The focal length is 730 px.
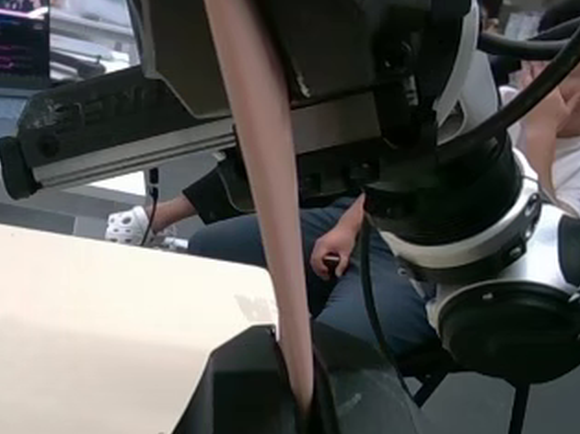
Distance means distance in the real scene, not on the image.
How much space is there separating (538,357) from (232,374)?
269 millimetres

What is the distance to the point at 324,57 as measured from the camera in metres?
0.082

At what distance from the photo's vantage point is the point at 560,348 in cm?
31.1

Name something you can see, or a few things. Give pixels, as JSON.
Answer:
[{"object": "strap", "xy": [253, 111]}]

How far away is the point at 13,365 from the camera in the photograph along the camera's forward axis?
1.376 feet

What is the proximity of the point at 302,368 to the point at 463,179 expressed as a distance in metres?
0.213

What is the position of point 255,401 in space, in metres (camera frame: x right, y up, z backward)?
(-0.004, -0.018, -0.070)

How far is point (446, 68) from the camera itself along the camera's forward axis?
179 millimetres

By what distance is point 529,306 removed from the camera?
0.301 metres

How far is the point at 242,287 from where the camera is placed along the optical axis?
639 mm

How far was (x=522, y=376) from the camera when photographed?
0.325 metres

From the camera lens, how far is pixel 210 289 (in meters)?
0.614

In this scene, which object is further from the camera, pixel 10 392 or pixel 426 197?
pixel 10 392

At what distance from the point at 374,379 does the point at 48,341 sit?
1.392 feet

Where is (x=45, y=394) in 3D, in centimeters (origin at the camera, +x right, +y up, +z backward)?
(-14.2, -10.3, -40.2)

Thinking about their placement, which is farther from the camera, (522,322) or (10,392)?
(10,392)

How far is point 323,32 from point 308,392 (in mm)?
38
